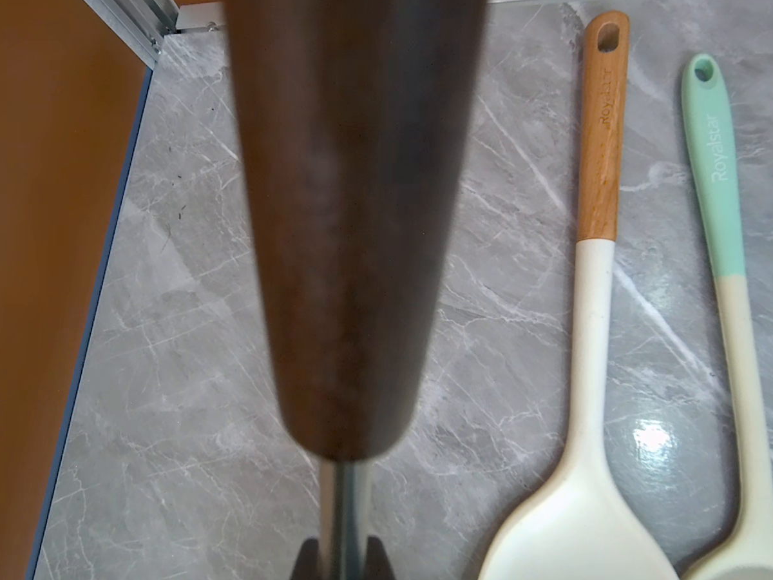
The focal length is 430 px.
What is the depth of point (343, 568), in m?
0.074
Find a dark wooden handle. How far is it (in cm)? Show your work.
Location: (604, 74)
Edge pixels: (593, 237), (608, 12)
Size in pixels = √((608 - 593)² + (237 - 12)²) = 225 px
Physical size ≈ 11.9 cm
Distance = focal length · physical size / size in pixels = 430 · 11.9 / 225 = 22.7 cm
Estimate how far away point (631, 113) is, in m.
0.241
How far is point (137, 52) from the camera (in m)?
0.386
